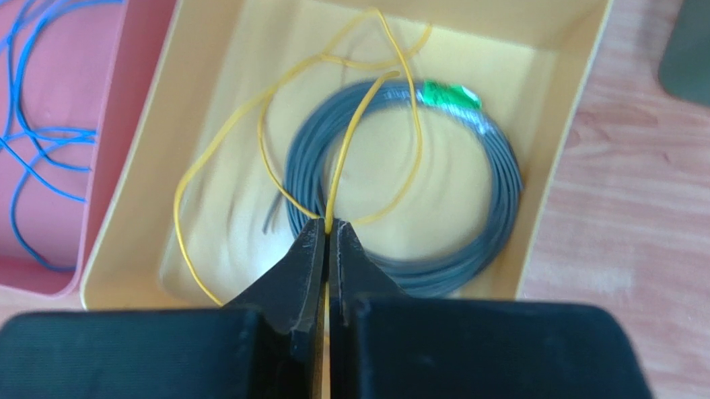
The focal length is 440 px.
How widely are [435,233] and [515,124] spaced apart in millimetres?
71

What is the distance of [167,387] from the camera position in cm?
3.0

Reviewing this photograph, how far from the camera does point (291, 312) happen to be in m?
0.072

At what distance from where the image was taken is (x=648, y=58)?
230 millimetres

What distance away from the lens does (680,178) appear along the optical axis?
223 mm

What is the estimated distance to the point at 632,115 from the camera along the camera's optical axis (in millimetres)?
228

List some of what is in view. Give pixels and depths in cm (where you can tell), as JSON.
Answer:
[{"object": "yellow cable", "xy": [347, 135]}, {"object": "grey coil", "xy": [497, 196], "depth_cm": 22.3}]

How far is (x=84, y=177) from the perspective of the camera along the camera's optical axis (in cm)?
25.7

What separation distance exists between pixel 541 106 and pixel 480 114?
33 millimetres

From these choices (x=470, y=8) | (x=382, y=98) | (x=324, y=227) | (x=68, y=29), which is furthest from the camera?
(x=68, y=29)

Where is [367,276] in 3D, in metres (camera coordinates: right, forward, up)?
(0.003, 0.095, -0.017)

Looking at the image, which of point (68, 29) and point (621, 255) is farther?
point (68, 29)

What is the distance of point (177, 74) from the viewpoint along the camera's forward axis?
0.208 m

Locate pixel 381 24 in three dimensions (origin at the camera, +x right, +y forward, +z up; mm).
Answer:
(15, 245, 100)

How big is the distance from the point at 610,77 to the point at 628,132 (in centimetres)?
3.0

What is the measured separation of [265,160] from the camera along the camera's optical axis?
240 mm

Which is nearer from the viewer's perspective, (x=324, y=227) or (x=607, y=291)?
(x=324, y=227)

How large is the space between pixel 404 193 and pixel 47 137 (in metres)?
0.223
